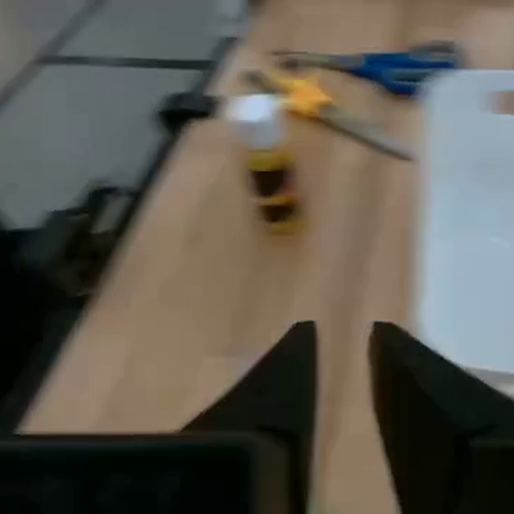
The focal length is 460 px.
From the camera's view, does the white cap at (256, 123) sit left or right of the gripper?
left

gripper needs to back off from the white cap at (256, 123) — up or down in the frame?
down

